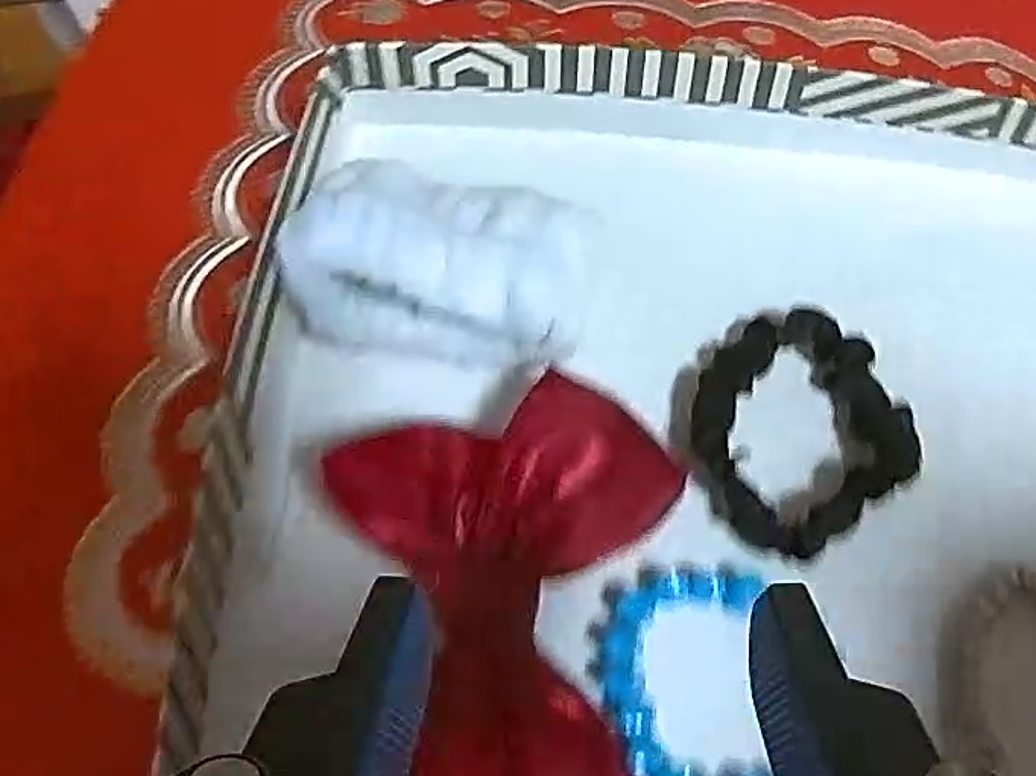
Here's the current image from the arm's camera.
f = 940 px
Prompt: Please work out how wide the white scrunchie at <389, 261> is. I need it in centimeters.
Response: about 4.6 cm

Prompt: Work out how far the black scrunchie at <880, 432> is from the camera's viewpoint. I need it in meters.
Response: about 0.242 m

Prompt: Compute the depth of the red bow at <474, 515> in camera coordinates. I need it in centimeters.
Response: about 21.3 cm

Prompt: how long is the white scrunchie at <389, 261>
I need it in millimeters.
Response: about 79 mm

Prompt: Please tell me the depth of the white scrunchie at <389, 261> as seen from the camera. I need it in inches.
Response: about 9.1 in

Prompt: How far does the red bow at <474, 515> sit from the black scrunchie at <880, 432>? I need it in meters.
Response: about 0.110 m

